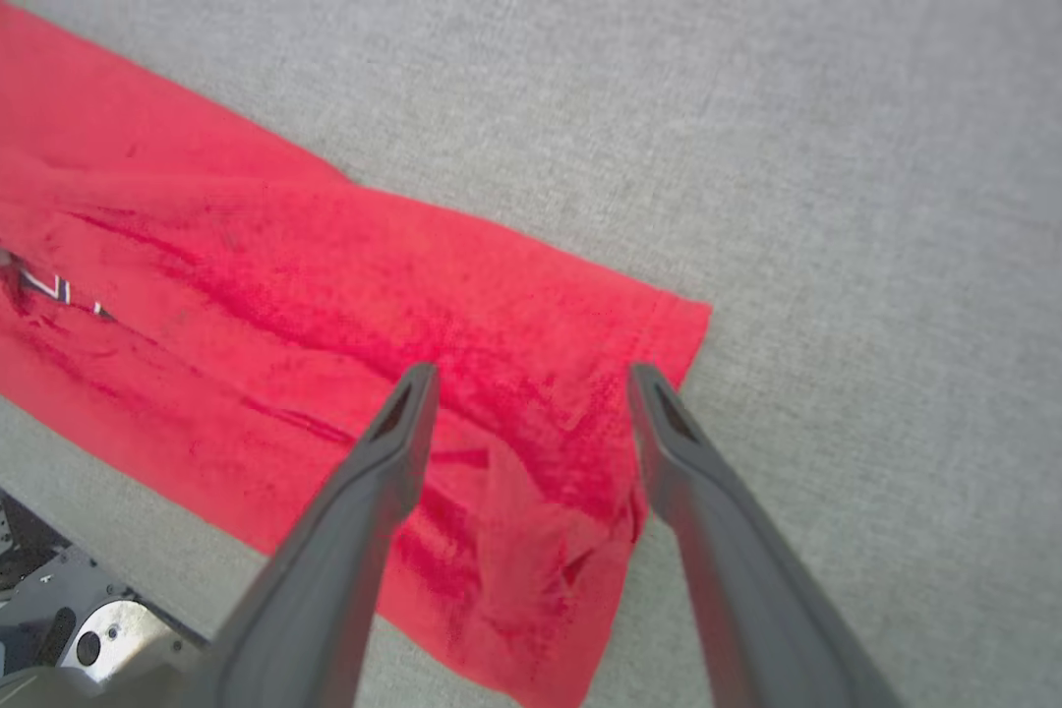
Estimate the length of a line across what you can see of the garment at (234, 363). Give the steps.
Actual size ~ 13.5 cm
Opposite edges: (175, 500), (322, 161)
Apparent size = sqrt((322 - 175)**2 + (500 - 161)**2) = 369 px
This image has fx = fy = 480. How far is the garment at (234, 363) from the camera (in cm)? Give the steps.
Depth = focal length * actual size / apparent size = 480 * 13.5 / 369 = 17.6 cm
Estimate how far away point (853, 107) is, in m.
0.172
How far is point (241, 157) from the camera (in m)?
0.186
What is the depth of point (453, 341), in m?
0.159
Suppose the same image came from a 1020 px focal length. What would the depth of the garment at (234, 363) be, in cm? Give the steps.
Depth = focal length * actual size / apparent size = 1020 * 13.5 / 369 = 37.3 cm
